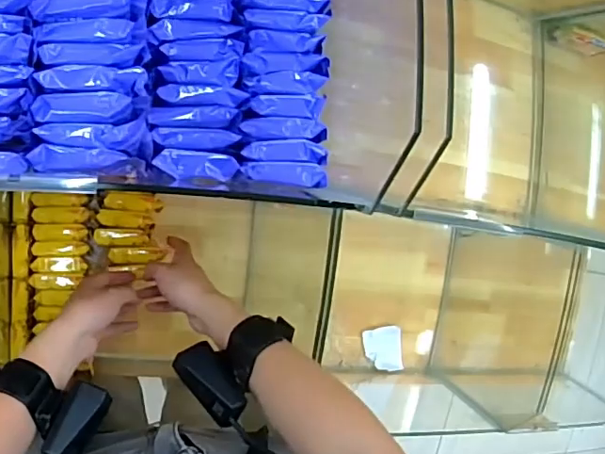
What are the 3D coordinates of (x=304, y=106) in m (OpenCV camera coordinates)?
(0.005, -0.091, 0.439)

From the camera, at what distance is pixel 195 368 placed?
1.484 ft

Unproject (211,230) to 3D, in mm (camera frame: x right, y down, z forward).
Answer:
(-108, 5, 680)

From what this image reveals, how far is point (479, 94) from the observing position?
316.2 cm

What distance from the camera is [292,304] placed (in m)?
0.709

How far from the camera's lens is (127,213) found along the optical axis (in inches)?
23.71

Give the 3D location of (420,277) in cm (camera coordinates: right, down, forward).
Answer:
(16.7, 6.4, 79.4)

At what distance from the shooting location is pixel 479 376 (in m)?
0.841

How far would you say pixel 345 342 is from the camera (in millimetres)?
772

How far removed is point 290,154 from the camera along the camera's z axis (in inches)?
17.25

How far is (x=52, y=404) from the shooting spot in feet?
1.326

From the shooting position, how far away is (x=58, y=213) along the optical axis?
578mm
